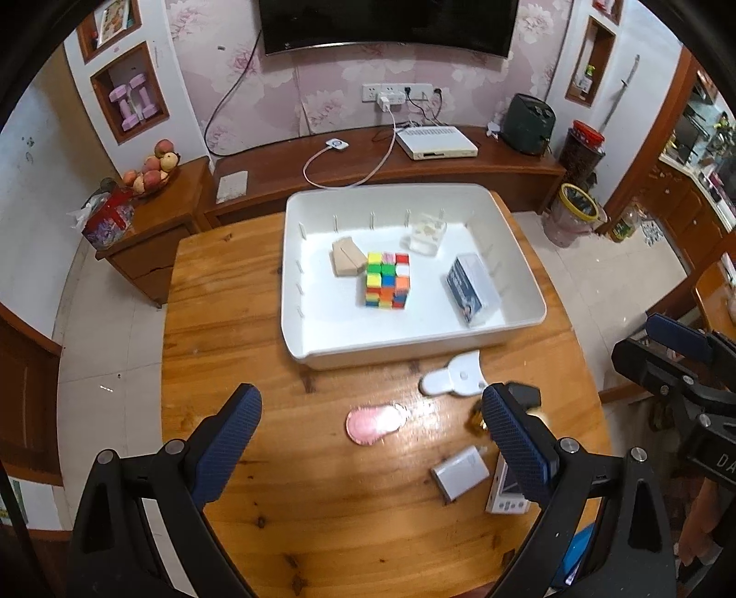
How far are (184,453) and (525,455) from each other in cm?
10.2

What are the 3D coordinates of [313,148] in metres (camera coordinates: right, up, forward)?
(-0.236, 0.680, 1.059)

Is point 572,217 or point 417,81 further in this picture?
point 572,217

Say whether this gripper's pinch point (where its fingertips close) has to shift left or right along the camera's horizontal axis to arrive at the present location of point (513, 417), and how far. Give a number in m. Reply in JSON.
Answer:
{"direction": "right", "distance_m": 0.048}

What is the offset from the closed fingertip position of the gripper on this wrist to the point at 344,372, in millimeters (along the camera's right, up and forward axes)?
(-30, -46, 216)

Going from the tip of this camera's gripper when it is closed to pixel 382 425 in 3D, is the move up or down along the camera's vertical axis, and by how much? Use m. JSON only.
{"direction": "down", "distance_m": 0.099}

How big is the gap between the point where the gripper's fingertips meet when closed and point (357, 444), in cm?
21.5

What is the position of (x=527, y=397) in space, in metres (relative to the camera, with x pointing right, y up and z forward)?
(0.201, -0.114, 0.307)

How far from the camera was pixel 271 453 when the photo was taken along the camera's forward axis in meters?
0.29

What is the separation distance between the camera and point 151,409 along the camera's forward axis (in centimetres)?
86.8

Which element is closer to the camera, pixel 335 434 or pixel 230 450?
pixel 230 450

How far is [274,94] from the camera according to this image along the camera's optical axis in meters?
0.88

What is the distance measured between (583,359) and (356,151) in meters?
1.08

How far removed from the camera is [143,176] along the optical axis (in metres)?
0.70

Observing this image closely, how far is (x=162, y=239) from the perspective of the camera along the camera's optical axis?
782mm

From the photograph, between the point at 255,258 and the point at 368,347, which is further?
the point at 255,258

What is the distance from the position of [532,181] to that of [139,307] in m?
2.11

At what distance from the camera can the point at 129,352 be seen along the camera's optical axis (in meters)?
0.98

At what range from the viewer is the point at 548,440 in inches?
2.62

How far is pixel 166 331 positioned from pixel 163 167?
822mm

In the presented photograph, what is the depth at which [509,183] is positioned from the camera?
1.16 metres

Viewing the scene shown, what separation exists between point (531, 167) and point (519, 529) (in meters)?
1.40

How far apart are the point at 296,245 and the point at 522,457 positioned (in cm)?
38.5

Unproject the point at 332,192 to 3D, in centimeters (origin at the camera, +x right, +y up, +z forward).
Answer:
(-5.2, 16.5, 38.1)

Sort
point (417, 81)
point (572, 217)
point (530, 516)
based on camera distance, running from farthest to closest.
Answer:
point (572, 217) → point (417, 81) → point (530, 516)

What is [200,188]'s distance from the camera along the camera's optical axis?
835 mm

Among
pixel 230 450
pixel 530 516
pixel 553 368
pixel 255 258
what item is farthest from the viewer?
pixel 255 258
